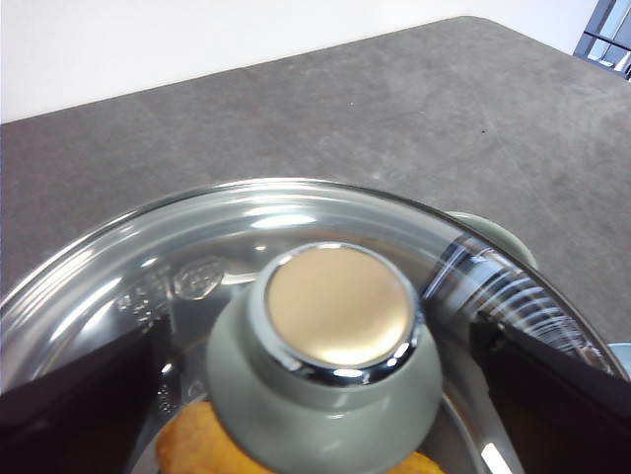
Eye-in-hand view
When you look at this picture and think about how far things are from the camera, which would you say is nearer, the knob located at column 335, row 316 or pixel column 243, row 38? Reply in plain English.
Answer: The knob located at column 335, row 316, I think.
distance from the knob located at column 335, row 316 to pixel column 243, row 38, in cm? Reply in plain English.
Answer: Looks like 57.7 cm.
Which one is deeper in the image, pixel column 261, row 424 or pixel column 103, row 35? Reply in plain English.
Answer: That's pixel column 103, row 35.
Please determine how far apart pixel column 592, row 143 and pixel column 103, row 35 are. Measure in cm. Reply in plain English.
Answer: Around 60.6 cm, point to point.
